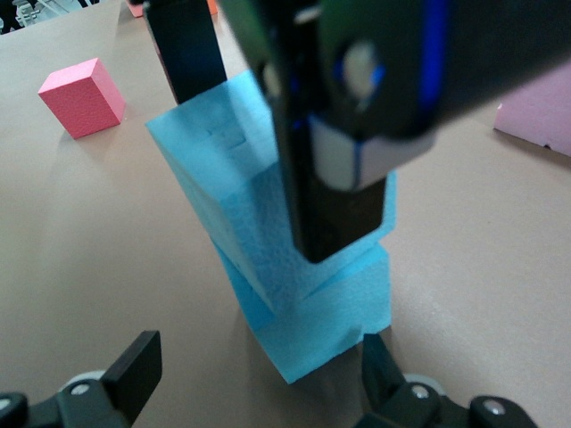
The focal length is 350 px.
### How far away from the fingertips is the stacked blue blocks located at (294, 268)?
0.069 meters

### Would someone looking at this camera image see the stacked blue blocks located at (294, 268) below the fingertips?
no

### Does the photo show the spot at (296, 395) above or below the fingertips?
below

